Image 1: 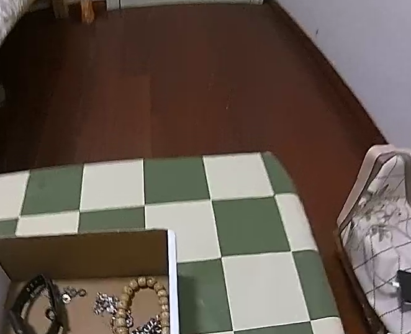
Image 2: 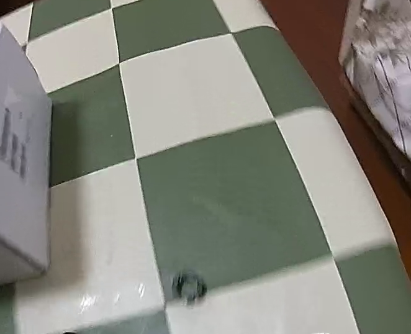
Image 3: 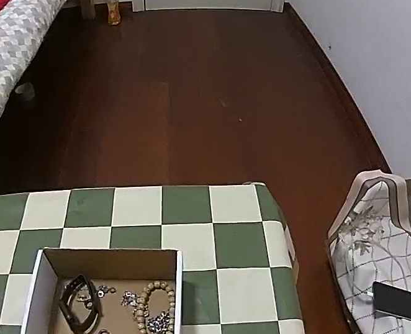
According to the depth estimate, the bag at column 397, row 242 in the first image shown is 0.7 meters from the camera.
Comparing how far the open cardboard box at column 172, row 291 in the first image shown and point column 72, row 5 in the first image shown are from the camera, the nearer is the open cardboard box at column 172, row 291 in the first image shown.
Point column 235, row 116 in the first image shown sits 1.3 meters from the camera.
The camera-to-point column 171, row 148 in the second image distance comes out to 0.2 meters.
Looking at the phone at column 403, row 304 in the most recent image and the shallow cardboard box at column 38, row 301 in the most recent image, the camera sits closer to the shallow cardboard box.
